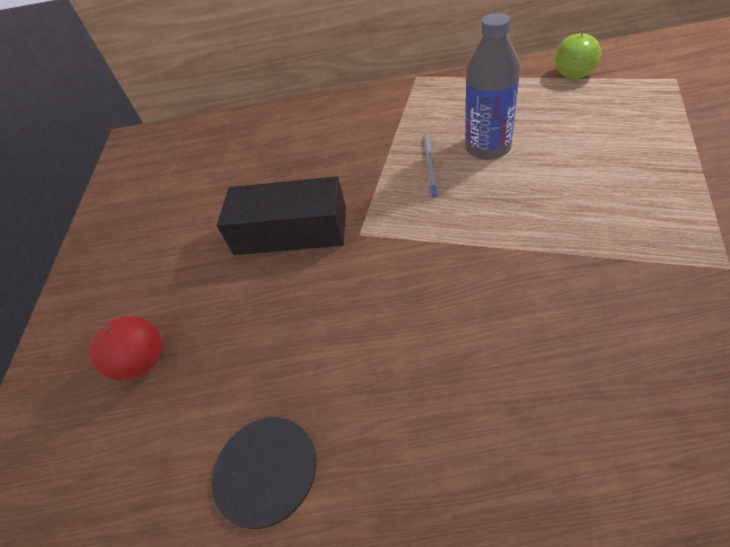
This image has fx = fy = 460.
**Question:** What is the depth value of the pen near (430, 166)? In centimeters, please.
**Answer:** 59.1 centimeters

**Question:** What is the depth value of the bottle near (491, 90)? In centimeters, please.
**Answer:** 51.9 centimeters

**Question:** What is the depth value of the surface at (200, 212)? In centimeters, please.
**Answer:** 61.5 centimeters

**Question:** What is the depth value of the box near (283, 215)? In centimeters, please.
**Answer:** 50.8 centimeters

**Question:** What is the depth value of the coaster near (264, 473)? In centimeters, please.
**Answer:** 38.7 centimeters

